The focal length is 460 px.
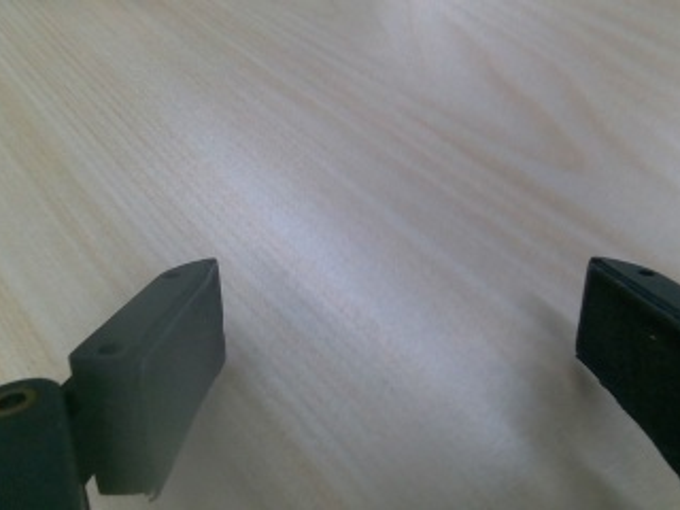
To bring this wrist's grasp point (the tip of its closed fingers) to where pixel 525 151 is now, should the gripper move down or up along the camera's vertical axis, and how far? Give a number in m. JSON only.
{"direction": "up", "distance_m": 0.036}

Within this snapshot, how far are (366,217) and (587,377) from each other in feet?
0.217

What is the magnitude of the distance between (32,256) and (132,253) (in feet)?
0.086

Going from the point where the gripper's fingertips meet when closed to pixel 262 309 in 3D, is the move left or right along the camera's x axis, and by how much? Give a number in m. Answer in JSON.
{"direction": "left", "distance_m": 0.032}

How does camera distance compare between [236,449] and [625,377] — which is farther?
[236,449]

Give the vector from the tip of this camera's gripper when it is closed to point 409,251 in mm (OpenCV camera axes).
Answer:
(5, -7, 8)

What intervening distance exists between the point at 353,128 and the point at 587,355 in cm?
8.7

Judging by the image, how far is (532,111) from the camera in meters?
0.138

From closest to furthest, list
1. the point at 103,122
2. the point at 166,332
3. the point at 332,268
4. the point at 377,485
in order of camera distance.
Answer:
the point at 166,332 → the point at 377,485 → the point at 332,268 → the point at 103,122

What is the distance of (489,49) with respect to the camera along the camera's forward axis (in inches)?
5.89

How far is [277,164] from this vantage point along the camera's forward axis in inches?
5.25

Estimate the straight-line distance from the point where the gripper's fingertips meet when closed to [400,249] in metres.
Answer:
0.012

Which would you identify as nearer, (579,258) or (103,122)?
(579,258)

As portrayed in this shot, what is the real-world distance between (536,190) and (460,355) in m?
0.052

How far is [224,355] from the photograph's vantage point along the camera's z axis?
10.9 cm

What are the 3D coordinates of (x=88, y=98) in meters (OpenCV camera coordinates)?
(-0.079, -0.049, 0.147)

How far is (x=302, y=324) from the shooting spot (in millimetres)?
113

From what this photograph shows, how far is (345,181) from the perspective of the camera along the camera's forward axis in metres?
0.130

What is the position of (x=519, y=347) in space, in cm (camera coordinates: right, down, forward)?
(4.3, 2.2, 10.8)

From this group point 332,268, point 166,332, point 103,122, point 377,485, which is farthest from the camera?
point 103,122

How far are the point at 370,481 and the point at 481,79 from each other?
0.393 feet

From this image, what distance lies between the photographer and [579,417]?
0.330 ft

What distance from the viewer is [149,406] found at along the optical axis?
0.064m

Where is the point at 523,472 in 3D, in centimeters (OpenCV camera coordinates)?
(3.9, 4.6, 9.7)

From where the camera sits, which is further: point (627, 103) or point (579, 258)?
point (627, 103)

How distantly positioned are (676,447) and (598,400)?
35mm

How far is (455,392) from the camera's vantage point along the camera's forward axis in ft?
0.342
